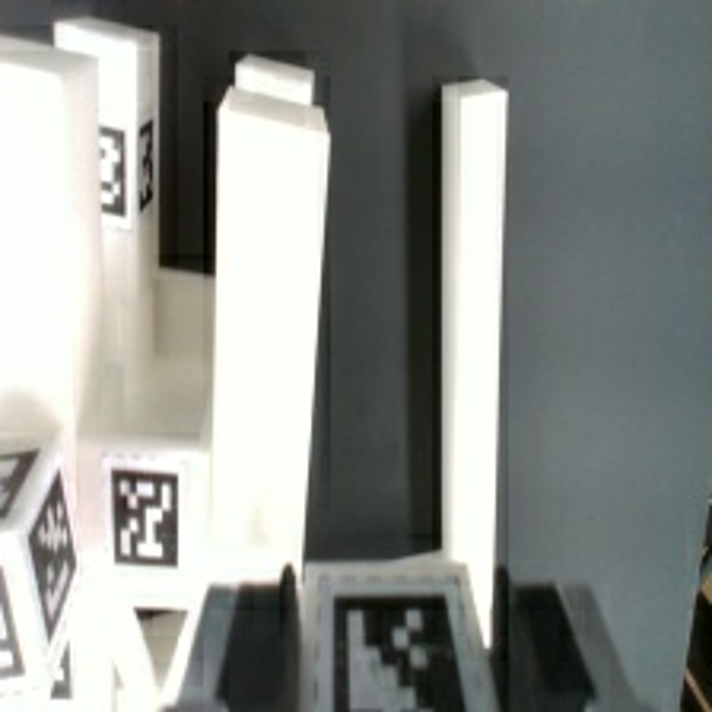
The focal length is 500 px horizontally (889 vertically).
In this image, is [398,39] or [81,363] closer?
[81,363]

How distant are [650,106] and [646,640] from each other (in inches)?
7.97

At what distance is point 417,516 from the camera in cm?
29.4

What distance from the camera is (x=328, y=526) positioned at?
0.944 feet

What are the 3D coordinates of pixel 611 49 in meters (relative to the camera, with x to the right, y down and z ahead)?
(0.125, -0.084, 0.251)

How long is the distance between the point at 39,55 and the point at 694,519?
1.217 feet

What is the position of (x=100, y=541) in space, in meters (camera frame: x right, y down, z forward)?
(-0.086, 0.036, 0.166)

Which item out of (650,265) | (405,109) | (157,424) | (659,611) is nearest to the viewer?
(157,424)

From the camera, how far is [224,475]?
167 millimetres

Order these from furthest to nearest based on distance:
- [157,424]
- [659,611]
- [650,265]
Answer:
1. [659,611]
2. [650,265]
3. [157,424]

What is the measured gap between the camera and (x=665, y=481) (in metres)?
0.313

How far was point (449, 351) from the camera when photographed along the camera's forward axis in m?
0.257

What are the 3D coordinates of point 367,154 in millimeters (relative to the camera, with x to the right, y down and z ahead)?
(3, -54, 246)

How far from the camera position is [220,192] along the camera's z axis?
14.8cm

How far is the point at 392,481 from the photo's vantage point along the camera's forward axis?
0.286m

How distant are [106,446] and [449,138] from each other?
0.162 meters

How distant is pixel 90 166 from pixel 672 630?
0.375 m

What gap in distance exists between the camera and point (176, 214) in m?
0.242

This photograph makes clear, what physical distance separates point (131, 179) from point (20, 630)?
0.115 metres

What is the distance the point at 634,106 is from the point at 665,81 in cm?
1.8

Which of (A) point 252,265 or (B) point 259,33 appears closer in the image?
(A) point 252,265

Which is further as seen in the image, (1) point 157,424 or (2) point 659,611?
(2) point 659,611

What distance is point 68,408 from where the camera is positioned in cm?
15.4
